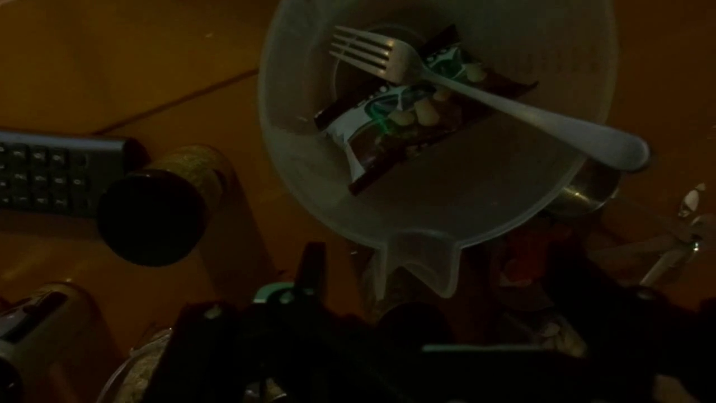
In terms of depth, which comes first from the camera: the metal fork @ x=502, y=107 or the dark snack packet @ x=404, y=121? The metal fork, I think.
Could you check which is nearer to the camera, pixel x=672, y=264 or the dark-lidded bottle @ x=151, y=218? It's the dark-lidded bottle @ x=151, y=218.
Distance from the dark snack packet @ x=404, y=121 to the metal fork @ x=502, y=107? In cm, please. Estimated: 5.7 centimeters.
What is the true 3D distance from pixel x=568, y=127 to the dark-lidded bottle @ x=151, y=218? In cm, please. Best guess: 18.2 centimeters.
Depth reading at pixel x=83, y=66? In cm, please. Its depth is about 24.9 centimeters.
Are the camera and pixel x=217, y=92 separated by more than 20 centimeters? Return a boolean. True
